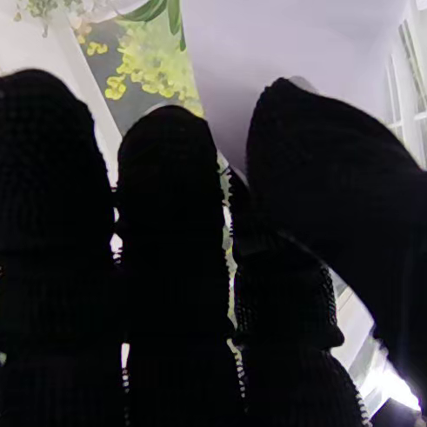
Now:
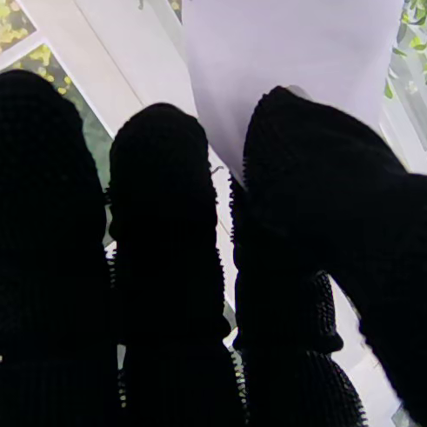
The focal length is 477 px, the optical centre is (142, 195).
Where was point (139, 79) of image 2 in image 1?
hidden
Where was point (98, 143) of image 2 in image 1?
out of view
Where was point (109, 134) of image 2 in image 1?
out of view
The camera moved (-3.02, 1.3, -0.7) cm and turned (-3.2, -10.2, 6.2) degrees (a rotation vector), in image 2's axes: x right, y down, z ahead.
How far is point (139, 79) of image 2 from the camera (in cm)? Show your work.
Same point in image 1: hidden, so can't triangulate
Depth by eye: about 49.4 cm
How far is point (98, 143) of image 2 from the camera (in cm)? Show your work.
Same point in image 1: out of view, so can't triangulate
Depth by eye: about 49.0 cm
